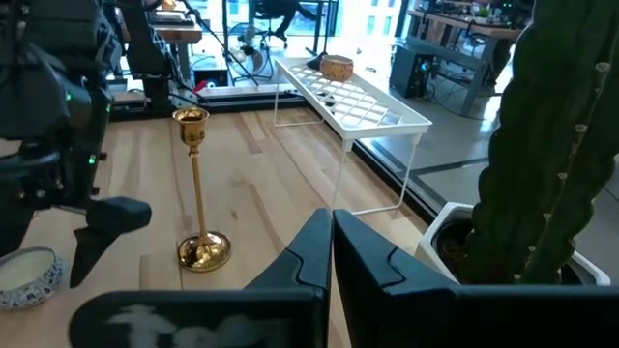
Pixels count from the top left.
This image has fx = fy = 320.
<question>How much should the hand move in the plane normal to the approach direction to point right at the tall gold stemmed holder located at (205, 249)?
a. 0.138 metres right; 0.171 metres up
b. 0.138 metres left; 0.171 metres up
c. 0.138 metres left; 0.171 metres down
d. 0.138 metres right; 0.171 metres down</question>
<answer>c</answer>
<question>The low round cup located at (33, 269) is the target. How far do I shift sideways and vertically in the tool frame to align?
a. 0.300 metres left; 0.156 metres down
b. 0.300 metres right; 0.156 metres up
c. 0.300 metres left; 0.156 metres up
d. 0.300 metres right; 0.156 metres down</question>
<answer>a</answer>
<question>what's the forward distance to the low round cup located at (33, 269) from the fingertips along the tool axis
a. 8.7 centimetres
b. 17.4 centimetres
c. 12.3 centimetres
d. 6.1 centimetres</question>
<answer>b</answer>
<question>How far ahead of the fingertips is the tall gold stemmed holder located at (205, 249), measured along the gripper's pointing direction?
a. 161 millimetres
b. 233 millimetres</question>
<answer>b</answer>
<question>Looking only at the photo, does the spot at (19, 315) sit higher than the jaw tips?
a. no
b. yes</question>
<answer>a</answer>
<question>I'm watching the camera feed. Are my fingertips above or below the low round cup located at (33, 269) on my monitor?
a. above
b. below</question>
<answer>a</answer>
